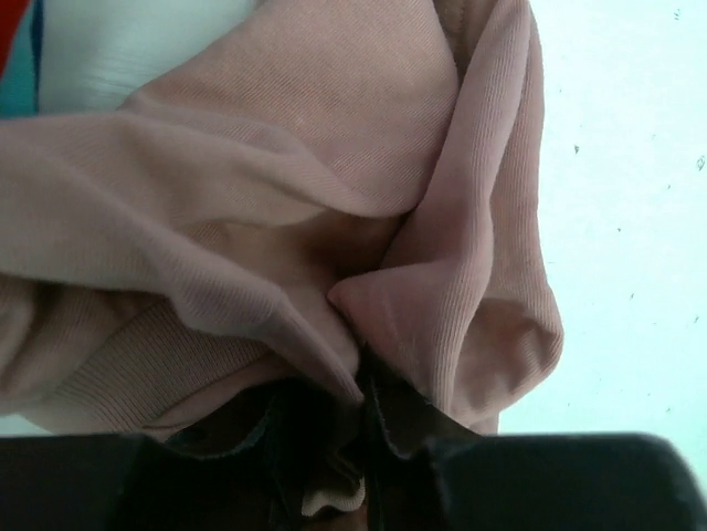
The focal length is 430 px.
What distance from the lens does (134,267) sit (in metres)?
0.095

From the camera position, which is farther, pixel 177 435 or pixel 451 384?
pixel 451 384

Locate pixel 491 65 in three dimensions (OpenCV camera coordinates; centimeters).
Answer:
(3.9, -6.1, 12.8)

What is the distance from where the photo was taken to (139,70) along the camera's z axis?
0.125m

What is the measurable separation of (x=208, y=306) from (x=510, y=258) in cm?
8.7

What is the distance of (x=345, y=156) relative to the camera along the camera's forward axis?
130mm

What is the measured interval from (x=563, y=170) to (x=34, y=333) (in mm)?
210

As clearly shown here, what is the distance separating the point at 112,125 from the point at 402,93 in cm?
8.4

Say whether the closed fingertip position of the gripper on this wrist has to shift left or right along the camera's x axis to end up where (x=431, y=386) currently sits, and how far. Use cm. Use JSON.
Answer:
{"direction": "right", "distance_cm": 2.5}

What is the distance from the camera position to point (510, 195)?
132mm

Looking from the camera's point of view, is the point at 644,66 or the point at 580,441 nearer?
the point at 580,441

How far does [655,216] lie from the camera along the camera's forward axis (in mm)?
238

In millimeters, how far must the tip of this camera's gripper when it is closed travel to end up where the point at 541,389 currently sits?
147

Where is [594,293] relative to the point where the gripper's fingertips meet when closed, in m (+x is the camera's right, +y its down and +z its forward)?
(0.136, -0.011, 0.086)

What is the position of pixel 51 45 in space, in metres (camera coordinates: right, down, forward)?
(-0.084, -0.061, 0.116)

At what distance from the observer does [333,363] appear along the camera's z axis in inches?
4.02

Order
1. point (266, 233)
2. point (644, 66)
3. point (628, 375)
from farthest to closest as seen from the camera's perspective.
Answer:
point (628, 375) → point (644, 66) → point (266, 233)

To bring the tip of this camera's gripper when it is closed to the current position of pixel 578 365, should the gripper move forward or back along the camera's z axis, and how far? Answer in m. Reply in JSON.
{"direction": "forward", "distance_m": 0.097}

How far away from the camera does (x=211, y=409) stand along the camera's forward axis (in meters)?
0.107

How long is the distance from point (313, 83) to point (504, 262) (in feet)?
0.257

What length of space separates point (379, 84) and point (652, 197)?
0.183 meters

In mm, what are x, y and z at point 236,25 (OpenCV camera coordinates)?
(-36, -70, 124)

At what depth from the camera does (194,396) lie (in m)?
0.109

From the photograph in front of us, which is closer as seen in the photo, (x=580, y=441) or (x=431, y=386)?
(x=580, y=441)

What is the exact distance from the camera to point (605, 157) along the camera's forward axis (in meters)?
0.210

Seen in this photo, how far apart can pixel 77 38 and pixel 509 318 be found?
14.8cm

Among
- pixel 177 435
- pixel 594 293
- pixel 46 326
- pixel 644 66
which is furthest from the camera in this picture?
pixel 594 293
